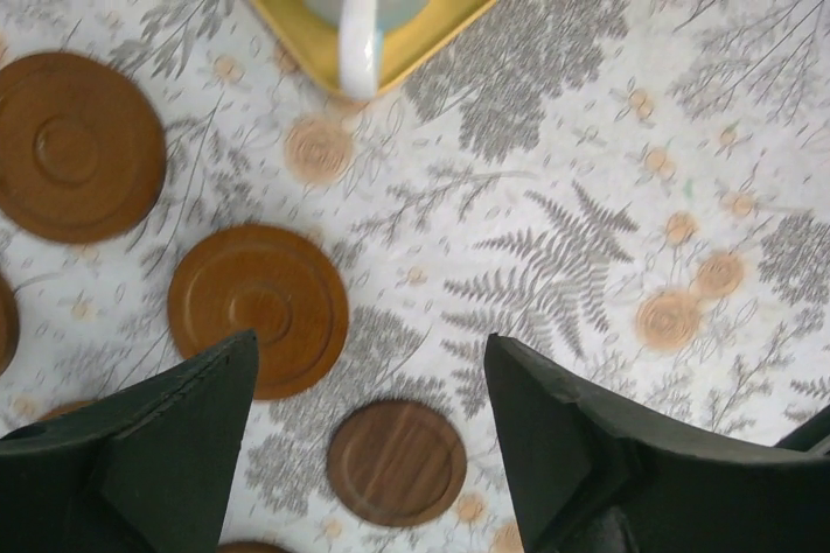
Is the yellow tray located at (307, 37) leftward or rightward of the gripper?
left
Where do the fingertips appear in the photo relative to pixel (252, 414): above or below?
Above.
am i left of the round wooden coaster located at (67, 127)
No.
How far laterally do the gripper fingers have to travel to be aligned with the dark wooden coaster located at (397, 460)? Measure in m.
right by 0.015
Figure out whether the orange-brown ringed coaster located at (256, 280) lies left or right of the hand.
left
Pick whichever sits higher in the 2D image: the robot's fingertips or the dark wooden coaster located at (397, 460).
The robot's fingertips.
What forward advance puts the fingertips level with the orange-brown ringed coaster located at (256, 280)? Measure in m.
0.112
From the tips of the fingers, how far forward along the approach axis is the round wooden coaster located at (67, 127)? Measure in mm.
172
